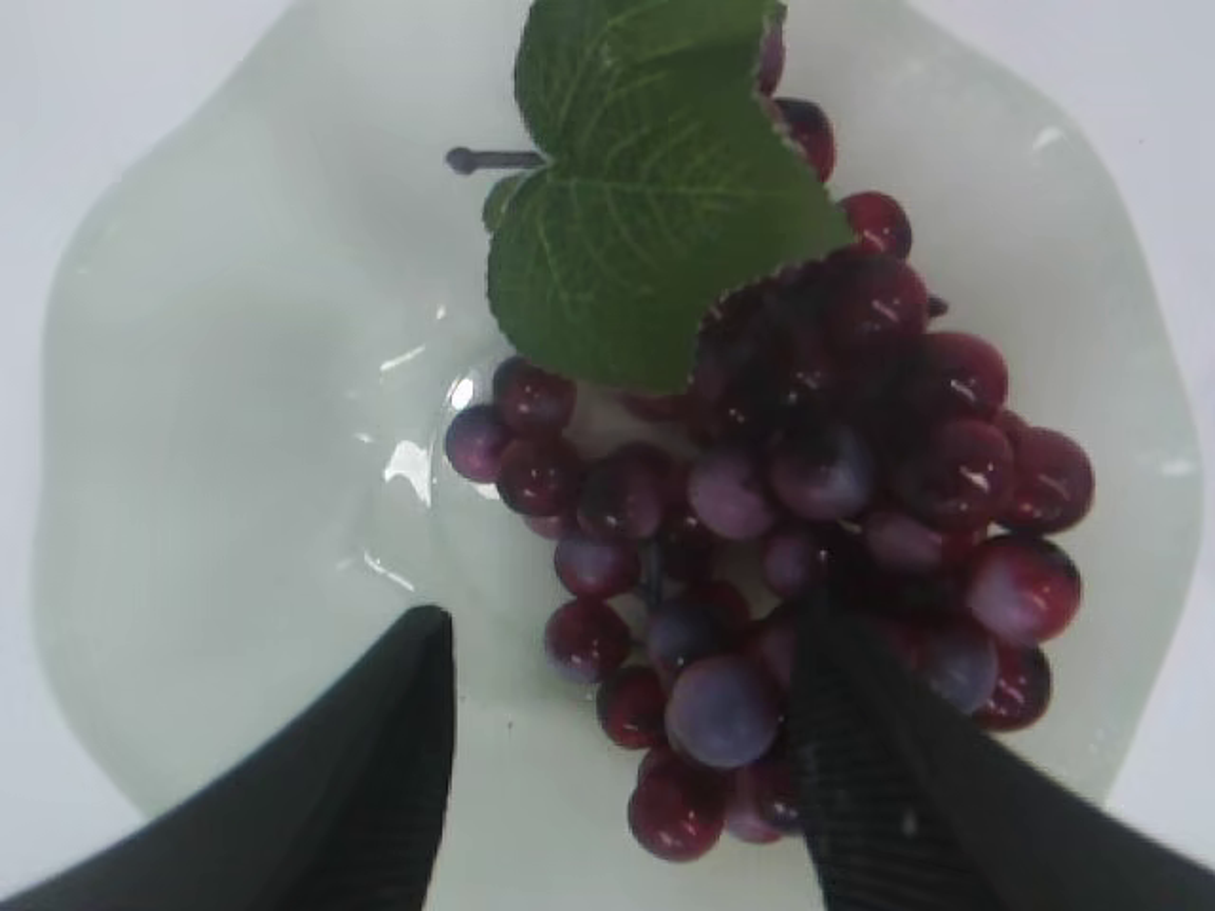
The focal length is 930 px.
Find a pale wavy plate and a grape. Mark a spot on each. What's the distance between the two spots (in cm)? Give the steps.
Pale wavy plate: at (268, 331), depth ≈ 19.9 cm
Grape: at (724, 716), depth ≈ 16.0 cm
Gap in the image plane ≈ 11.5 cm
Depth gap = 19.9 - 16.0 = 3.9 cm
Distance = sqrt(gap in the image plane^2 + depth gap^2) = sqrt(11.5^2 + 3.9^2) = 12.1 cm
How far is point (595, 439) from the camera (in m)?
0.198
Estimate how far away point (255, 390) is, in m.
0.199
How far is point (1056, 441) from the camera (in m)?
0.153
